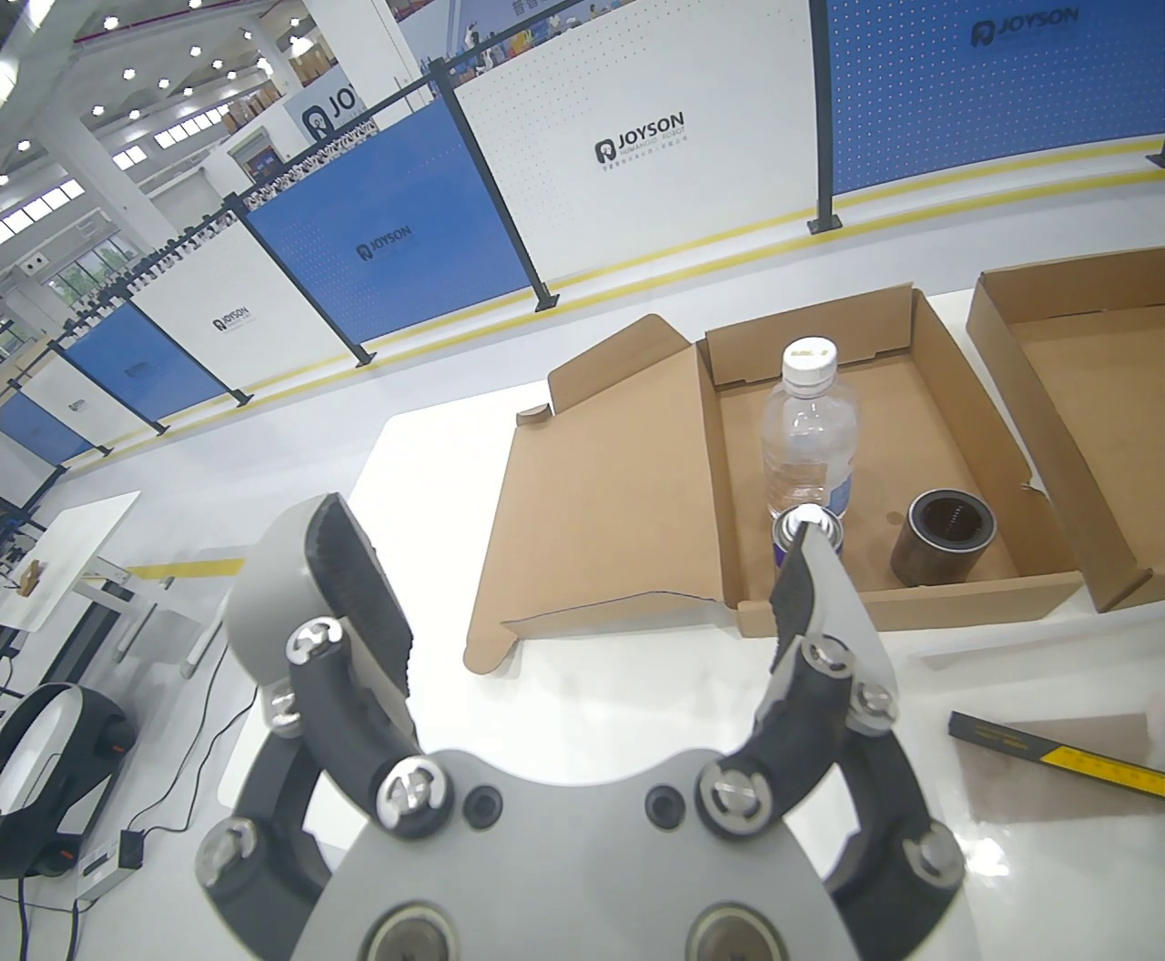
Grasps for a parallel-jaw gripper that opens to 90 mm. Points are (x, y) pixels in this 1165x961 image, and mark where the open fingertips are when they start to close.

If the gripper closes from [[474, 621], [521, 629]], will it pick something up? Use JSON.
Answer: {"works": false, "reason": "misses"}

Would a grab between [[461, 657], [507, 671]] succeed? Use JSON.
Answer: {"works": true}

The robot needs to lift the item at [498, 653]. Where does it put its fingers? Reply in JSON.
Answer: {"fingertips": [[456, 654], [514, 668]]}

